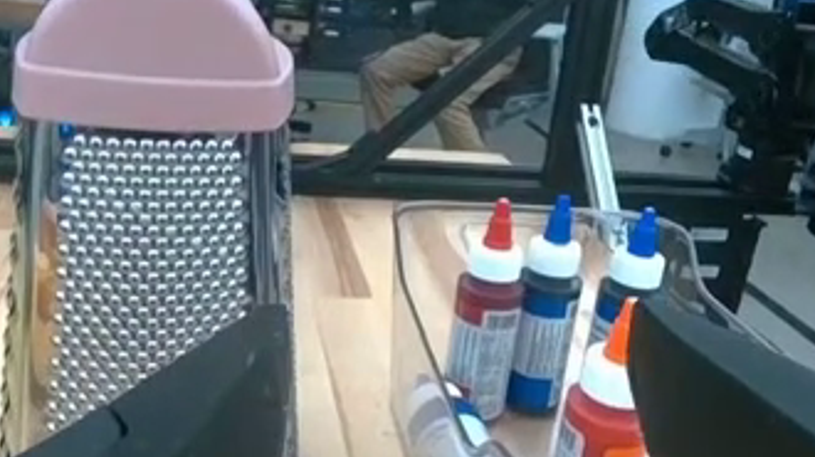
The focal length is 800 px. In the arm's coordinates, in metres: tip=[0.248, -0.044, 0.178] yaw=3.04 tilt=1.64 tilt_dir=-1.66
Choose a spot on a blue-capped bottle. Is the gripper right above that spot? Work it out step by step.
Blue-capped bottle: pixel (554, 285)
Going straight down, the gripper lands: below the picture
Error right in the picture: about 0.082 m
Error up in the picture: about 0.293 m
Picture right, in the arm's axes = (cos(yaw), sin(yaw)) = (cos(3.04), sin(3.04)) = (-0.995, 0.101)
Picture up, in the arm's axes = (-sin(yaw), cos(yaw)) = (-0.101, -0.995)
Move = error right * picture right + error up * picture up = 0.082 * (-0.995, 0.101) + 0.293 * (-0.101, -0.995) = (-0.111, -0.283) m
Target = tip + move = (0.248, -0.044) + (-0.111, -0.283) = (0.137, -0.327) m
Length of the move = sqrt((-0.111)^2 + (-0.283)^2) = 0.304 m
Lined up (within 0.02 m)? 0.304 >= 0.02, so no
